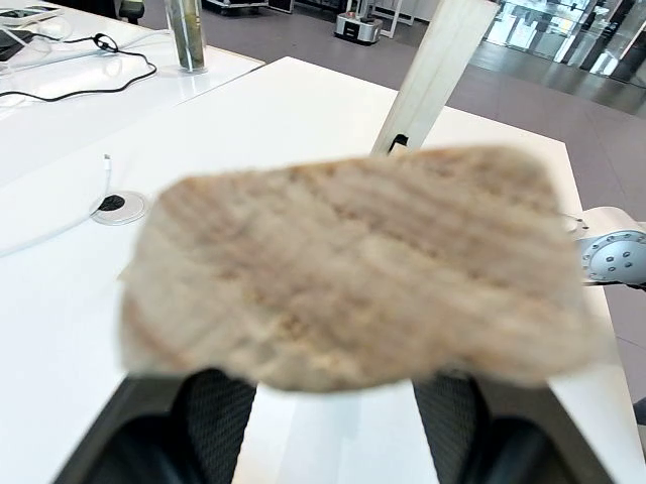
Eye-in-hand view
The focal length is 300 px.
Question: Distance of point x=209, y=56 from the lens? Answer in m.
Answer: 0.69 m.

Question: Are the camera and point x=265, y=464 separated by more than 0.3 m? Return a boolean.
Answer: False

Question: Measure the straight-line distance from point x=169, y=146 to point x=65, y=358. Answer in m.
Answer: 0.32 m.

